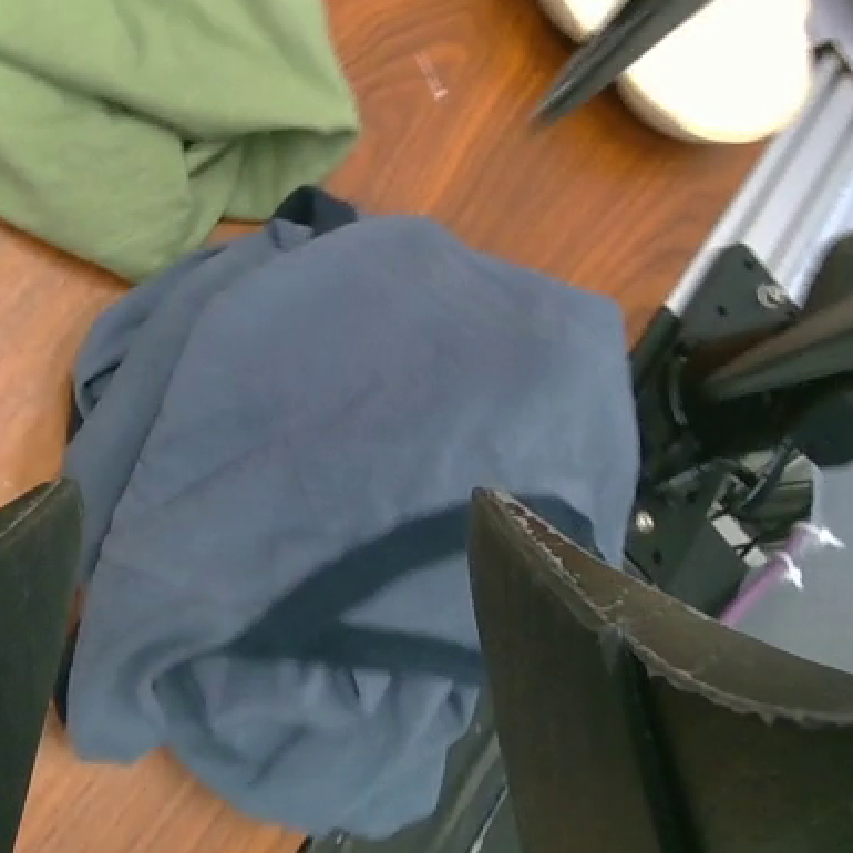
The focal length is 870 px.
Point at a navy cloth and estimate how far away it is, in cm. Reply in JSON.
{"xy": [297, 402], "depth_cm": 26.9}
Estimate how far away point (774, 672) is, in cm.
7.2
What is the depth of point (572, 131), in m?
0.467
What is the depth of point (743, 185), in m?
0.521
